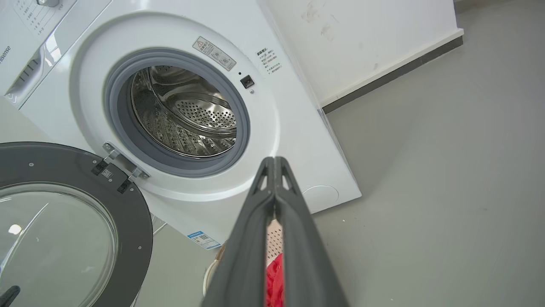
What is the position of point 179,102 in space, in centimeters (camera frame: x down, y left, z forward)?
(-20.7, 37.2, 87.4)

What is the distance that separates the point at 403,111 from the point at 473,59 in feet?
1.148

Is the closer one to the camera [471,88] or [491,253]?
[491,253]

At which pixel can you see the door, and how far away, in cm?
(64, 230), 42.7 cm

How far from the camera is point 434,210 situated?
1.698 ft

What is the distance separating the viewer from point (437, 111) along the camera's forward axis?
719mm

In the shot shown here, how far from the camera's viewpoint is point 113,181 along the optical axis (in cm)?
52.6

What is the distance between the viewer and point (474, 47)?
82.7 centimetres

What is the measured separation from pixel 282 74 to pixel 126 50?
307 millimetres

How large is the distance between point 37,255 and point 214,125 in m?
0.664

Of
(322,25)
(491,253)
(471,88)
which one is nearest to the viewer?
(491,253)

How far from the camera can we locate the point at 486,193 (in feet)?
1.558

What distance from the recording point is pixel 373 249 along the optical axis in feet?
1.758

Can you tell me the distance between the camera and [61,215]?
42.8cm

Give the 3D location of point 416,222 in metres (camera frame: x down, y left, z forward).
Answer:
(0.177, -0.370, 0.522)

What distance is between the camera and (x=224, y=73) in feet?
1.416

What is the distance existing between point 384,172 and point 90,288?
830mm

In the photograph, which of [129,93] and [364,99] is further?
[364,99]
